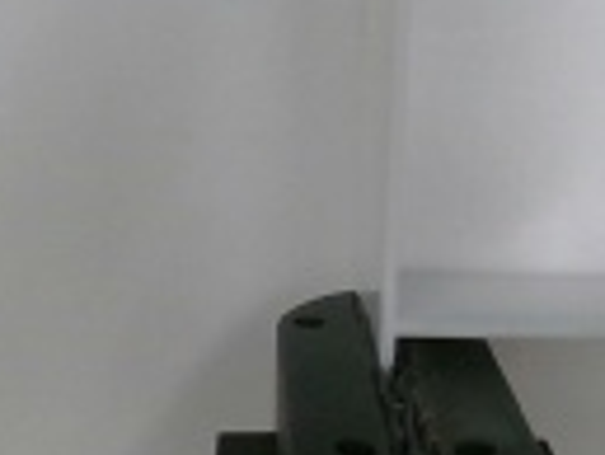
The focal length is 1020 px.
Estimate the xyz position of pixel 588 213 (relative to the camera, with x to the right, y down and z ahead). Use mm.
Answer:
(48, -2, 172)

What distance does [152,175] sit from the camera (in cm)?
17.6

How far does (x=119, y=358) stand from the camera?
0.179 m

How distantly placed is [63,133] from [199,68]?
26mm

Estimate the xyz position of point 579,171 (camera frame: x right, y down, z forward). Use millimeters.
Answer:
(46, -9, 171)

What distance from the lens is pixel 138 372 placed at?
0.586 feet

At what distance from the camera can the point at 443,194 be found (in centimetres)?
17.1

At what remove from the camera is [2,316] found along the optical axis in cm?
17.9

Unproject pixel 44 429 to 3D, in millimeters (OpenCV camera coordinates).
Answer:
(-46, 36, 180)

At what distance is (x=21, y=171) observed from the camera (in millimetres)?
176

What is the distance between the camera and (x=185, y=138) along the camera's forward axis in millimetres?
175

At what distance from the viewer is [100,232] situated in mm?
177

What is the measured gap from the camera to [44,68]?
17.5 centimetres
